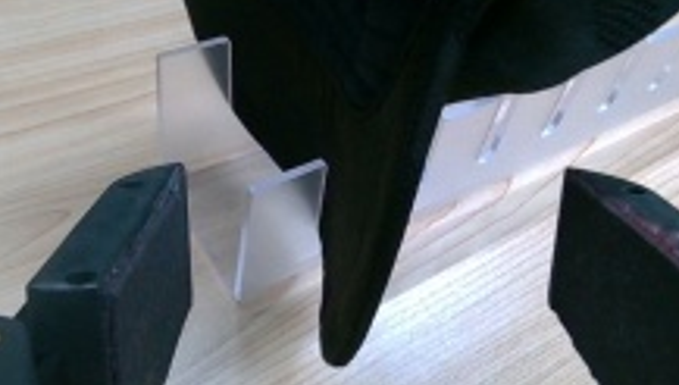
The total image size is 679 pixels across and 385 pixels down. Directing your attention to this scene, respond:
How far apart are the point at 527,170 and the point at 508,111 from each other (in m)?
0.065

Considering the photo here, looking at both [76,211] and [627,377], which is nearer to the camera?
[627,377]

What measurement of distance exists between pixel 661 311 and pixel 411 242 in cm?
20.3

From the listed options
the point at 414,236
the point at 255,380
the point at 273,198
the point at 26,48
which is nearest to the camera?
the point at 273,198

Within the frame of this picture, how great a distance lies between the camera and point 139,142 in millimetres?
288

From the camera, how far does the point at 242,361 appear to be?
0.235 m

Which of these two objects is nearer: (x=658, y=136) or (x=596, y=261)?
(x=596, y=261)

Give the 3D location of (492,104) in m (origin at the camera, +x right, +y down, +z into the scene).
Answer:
(0.055, -0.032, 0.250)

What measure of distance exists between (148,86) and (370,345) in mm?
158

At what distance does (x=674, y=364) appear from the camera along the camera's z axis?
0.077 m

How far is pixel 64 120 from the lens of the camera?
0.944 ft

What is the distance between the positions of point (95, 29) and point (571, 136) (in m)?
0.234

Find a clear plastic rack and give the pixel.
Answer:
[270,217]

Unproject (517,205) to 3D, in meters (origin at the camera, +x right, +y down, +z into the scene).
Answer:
(0.079, 0.005, 0.307)

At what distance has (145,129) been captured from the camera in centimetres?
29.3

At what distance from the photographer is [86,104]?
0.973 ft

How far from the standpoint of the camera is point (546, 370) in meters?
0.257

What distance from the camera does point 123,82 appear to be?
1.014 feet
